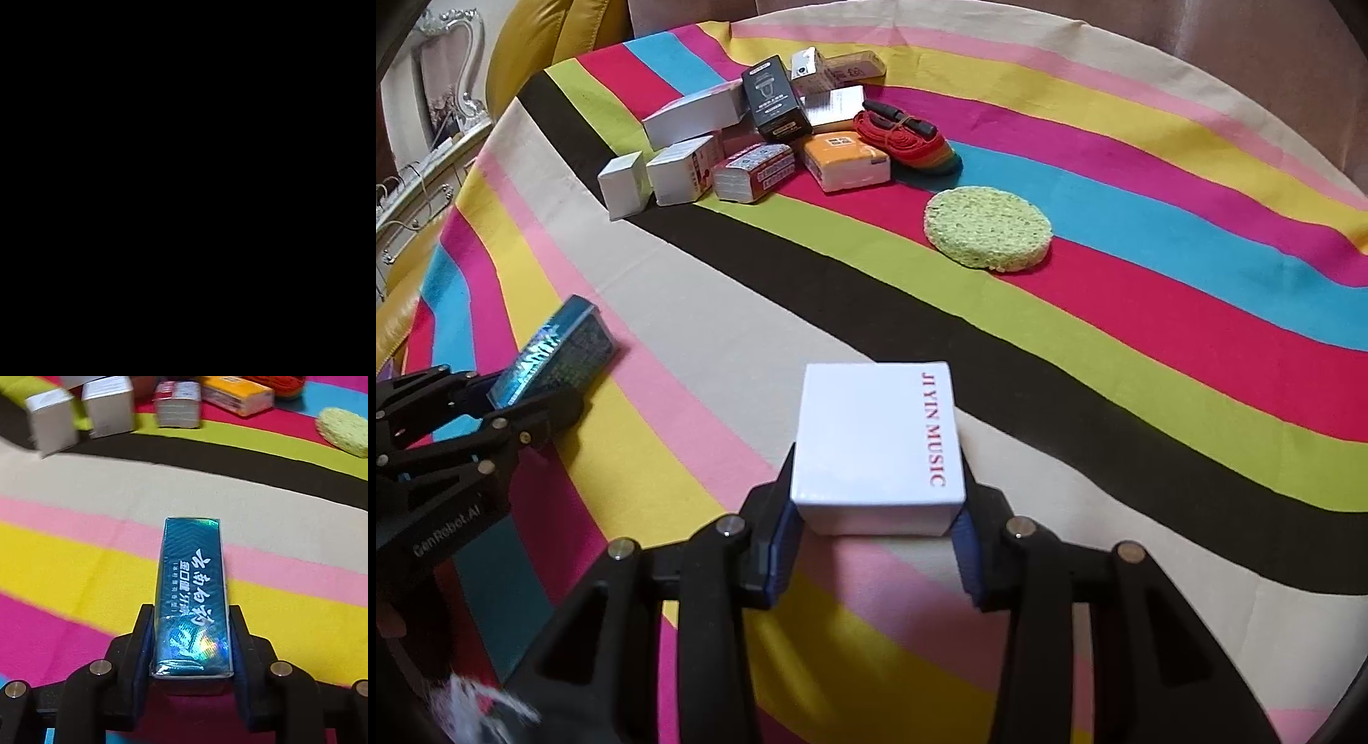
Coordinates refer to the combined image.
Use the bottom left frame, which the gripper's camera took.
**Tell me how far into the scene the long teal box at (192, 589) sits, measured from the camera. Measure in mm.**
111

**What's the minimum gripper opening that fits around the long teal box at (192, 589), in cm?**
2.7

